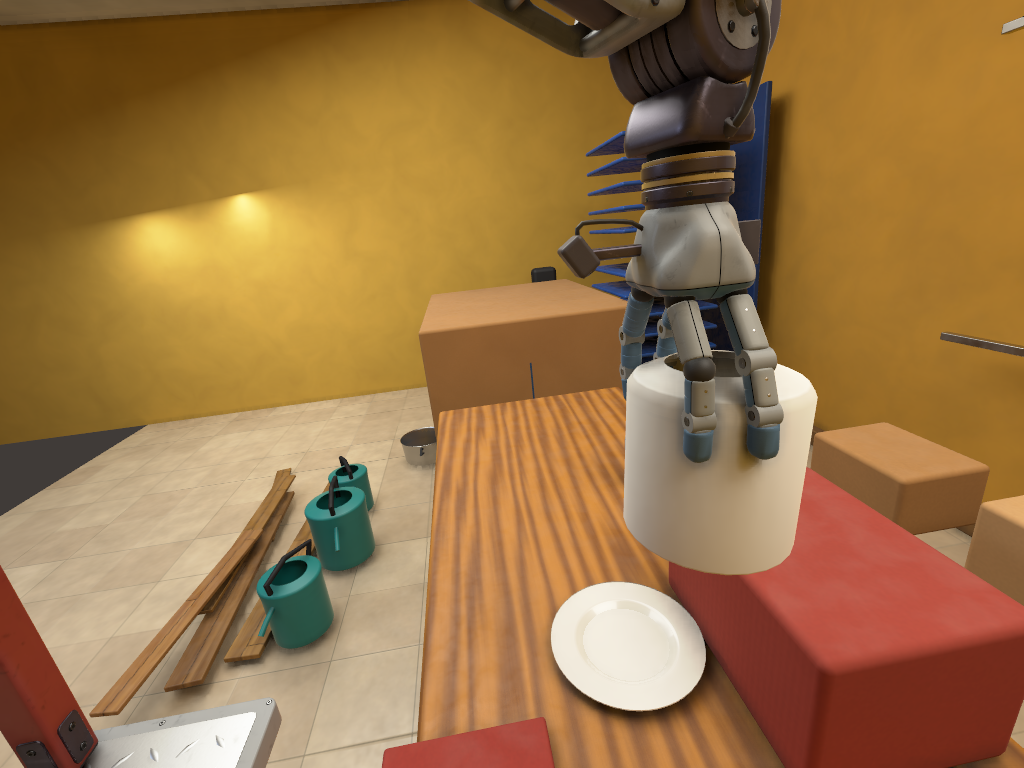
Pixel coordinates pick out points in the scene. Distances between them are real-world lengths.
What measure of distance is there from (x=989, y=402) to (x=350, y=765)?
263.2cm

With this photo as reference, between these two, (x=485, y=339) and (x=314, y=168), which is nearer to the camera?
(x=485, y=339)

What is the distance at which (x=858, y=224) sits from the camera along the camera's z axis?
2294 millimetres

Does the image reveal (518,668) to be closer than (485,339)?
Yes

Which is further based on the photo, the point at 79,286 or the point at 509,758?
the point at 79,286

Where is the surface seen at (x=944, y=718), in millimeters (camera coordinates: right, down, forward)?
(456, 352, 481)

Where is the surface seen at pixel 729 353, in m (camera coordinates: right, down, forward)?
(0.186, -0.026, 0.389)

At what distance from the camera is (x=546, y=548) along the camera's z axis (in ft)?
3.082

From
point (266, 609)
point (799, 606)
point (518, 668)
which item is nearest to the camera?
point (799, 606)

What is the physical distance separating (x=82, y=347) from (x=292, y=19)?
336.1 cm

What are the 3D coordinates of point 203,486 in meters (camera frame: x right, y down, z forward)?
(-2.065, 0.686, 3.053)

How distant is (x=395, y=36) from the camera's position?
370.0cm

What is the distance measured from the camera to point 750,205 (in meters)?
2.835

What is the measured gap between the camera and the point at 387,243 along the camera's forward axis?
4168 mm

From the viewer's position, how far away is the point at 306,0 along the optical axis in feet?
11.419

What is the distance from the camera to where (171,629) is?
167.9 centimetres

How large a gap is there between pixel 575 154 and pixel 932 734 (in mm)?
4404

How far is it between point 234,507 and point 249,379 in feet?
6.557

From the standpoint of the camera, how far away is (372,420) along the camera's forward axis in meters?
3.887

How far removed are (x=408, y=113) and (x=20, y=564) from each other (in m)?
3.963

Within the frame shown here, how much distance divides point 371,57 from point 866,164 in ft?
11.853

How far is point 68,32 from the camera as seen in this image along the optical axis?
3434 millimetres

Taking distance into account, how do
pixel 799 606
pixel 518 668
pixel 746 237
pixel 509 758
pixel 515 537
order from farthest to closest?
pixel 515 537
pixel 518 668
pixel 509 758
pixel 799 606
pixel 746 237
